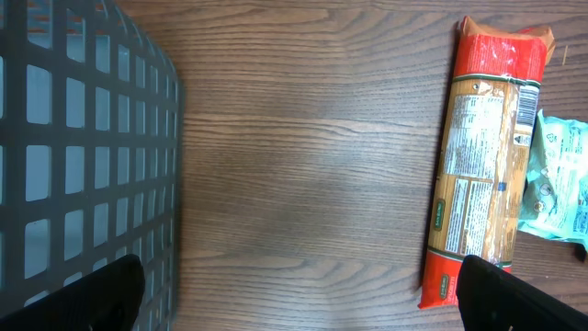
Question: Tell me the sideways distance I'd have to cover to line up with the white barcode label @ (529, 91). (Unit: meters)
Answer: 0.230 meters right

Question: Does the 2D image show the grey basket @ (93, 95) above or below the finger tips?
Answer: above

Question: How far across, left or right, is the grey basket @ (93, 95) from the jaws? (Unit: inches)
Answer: 5.2 inches left

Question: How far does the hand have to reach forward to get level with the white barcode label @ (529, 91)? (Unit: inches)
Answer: 8.8 inches

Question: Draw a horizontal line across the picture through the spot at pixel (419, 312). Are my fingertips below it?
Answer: no

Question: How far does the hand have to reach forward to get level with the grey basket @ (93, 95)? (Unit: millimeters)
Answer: 122 millimeters

